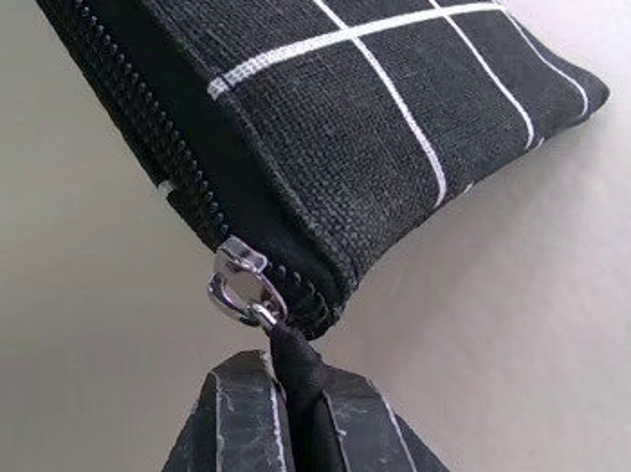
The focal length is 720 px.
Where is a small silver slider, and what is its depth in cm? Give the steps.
Pixel: (244, 289)
Endpoints: (215, 259), (286, 320)
Apparent span = √((286 − 215)² + (320 − 259)²) = 94 px
Real span ≈ 1.2 cm
Distance from the camera = focal length × real span ÷ apparent span = 720 × 1.2 ÷ 94 = 9.2 cm
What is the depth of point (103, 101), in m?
0.10
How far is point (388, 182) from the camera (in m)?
0.10
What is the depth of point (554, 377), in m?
0.15
